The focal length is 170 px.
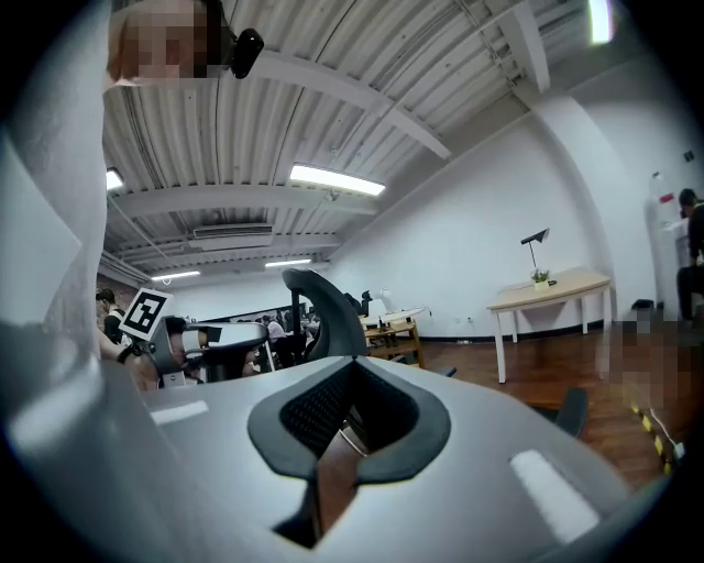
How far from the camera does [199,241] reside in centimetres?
217.5

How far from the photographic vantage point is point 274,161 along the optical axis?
1.686 m

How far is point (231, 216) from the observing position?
2412 mm

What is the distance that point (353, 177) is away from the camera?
164.6cm

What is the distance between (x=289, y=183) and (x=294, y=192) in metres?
0.161

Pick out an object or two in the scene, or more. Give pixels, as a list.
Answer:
- backrest (327, 312)
- desk (550, 291)

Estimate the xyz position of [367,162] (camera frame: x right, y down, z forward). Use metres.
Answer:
(0.217, -1.670, 2.134)

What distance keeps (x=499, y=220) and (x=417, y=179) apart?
136.1 centimetres

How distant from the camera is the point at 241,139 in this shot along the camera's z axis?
1.238 metres

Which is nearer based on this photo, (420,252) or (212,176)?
(212,176)

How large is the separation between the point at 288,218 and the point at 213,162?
1.798 meters

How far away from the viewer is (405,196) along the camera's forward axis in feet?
8.424

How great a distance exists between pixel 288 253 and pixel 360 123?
3639mm

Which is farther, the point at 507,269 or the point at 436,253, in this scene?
the point at 436,253

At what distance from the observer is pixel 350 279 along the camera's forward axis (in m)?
4.468

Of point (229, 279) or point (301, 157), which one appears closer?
point (301, 157)

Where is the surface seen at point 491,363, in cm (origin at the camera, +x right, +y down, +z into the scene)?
(149.9, 94.2, 137.4)

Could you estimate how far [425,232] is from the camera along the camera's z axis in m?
2.523
